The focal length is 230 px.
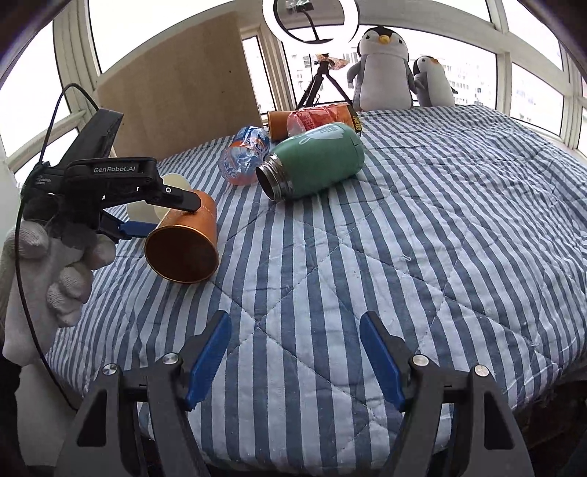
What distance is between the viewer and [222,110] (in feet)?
1.684

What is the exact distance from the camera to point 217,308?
7.00 inches

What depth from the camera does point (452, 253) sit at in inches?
6.44

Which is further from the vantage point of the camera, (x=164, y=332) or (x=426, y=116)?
(x=426, y=116)

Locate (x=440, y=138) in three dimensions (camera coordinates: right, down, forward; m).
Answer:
(0.281, -0.223, 0.327)

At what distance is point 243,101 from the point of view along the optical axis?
0.499 m

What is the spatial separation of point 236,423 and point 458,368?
0.149m

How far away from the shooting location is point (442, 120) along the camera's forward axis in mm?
399

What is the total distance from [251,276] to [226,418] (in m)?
0.119

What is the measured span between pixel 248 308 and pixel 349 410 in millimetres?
107

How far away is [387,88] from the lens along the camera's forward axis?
447 millimetres

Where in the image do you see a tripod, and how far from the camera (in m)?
(313, 87), 0.468 m

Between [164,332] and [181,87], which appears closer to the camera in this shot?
[164,332]

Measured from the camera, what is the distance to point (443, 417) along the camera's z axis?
8.9 centimetres

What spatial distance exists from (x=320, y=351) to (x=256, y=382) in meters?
0.048

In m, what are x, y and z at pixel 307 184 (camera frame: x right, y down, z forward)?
(0.015, -0.076, 0.237)

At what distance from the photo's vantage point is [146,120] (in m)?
0.505

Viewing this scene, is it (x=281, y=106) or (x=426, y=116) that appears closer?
(x=426, y=116)
